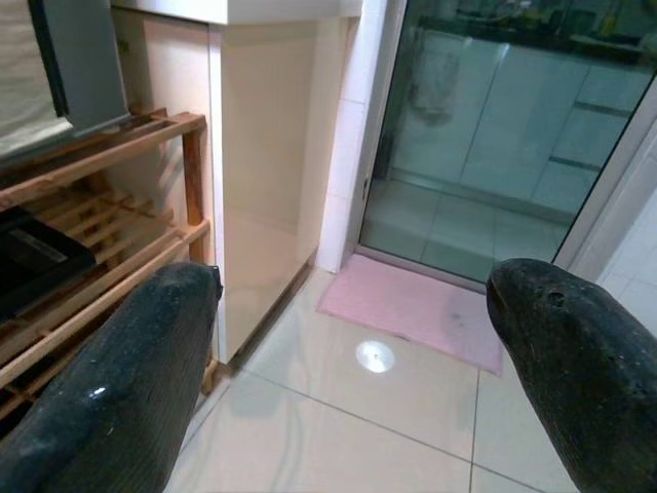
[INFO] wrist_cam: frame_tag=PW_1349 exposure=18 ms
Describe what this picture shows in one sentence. Two dark gripper fingers frame an indoor tiled floor with a pink mat in front of a glass door, next to a pale cabinet and a slatted shelf unit on the left.
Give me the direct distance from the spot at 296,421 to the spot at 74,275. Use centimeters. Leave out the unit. 53.4
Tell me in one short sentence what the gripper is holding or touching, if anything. The gripper is open and isn't holding anything.
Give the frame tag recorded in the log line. PW_1349
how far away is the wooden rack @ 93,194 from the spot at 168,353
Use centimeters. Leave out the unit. 79.1
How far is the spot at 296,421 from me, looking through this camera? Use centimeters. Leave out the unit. 86.3
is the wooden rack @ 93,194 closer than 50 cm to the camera no
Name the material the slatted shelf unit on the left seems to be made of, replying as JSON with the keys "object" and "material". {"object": "slatted shelf unit", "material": "wood"}
